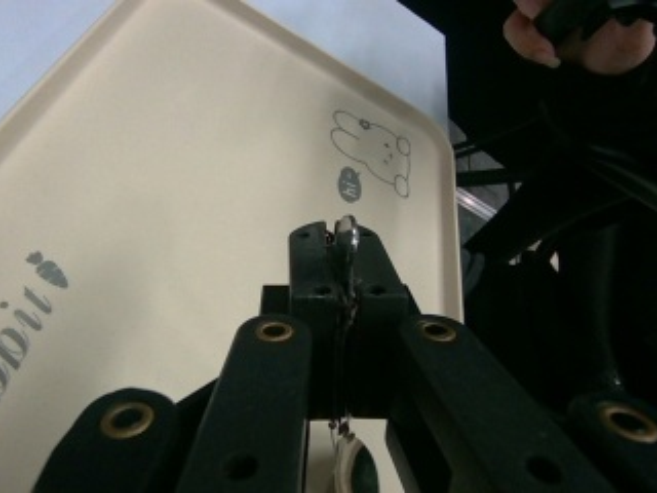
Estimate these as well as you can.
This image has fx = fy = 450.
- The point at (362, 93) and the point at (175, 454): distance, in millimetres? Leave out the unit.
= 351
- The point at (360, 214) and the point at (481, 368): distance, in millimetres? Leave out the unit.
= 234
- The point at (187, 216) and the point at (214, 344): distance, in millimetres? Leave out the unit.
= 69
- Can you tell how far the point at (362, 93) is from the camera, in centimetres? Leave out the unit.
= 36.8
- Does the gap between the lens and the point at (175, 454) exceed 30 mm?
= Yes
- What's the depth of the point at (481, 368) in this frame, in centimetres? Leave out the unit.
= 6.7
